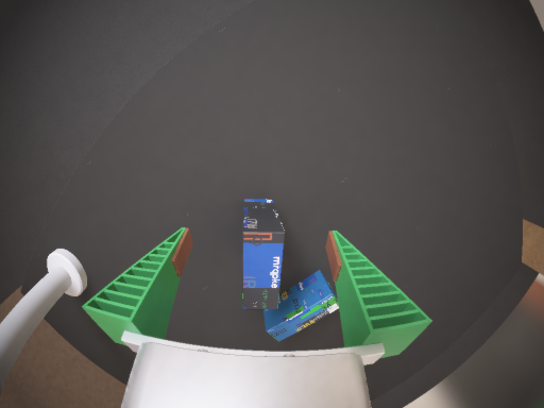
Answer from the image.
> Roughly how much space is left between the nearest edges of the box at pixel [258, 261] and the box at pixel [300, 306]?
About 6.3 centimeters.
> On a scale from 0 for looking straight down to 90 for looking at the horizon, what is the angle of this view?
About 17°.
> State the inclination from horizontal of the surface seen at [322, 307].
About 1°.
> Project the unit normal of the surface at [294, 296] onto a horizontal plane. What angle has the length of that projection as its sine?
About 90°.
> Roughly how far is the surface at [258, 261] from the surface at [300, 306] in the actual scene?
About 13.5 centimeters.
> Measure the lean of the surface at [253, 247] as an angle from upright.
About 90°.
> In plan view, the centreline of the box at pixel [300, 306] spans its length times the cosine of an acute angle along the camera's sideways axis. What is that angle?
About 34°.
